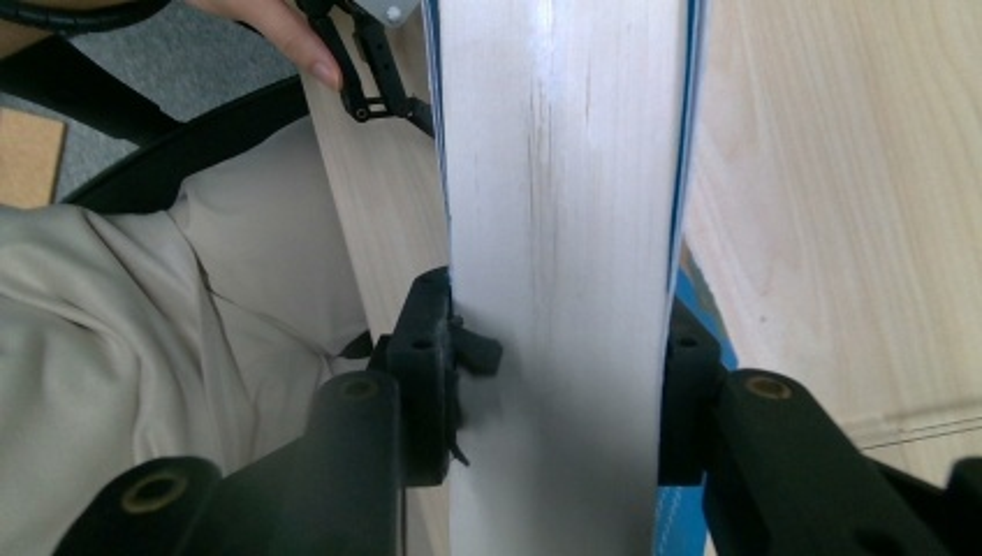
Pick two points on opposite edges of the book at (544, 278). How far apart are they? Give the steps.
Actual size: about 3.4 cm
Edges: (455, 278), (675, 278)
Size in pixels = 675 - 455 = 220 px
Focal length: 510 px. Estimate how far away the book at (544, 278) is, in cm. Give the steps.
Distance from the camera = focal length * actual size / size in pixels = 510 * 3.4 / 220 = 7.9 cm
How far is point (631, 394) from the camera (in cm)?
7.8
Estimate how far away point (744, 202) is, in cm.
29.2
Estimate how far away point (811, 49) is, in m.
0.287
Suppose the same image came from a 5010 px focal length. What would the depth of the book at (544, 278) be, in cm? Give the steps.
Distance from the camera = focal length * actual size / size in pixels = 5010 * 3.4 / 220 = 77.4 cm
